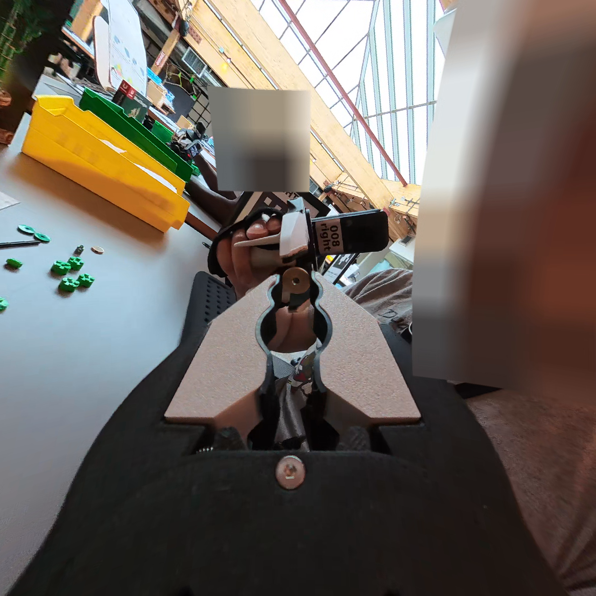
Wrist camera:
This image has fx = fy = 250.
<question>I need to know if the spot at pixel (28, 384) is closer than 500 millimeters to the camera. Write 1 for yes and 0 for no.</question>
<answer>1</answer>
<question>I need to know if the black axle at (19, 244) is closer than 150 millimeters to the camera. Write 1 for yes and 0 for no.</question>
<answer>0</answer>
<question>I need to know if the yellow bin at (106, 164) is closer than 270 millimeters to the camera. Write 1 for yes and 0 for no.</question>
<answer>0</answer>
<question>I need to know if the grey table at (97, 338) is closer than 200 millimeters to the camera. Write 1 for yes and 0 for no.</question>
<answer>0</answer>
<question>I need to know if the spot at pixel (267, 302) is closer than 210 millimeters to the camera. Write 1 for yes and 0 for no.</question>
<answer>1</answer>
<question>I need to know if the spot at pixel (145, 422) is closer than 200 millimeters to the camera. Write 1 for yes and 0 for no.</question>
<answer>1</answer>
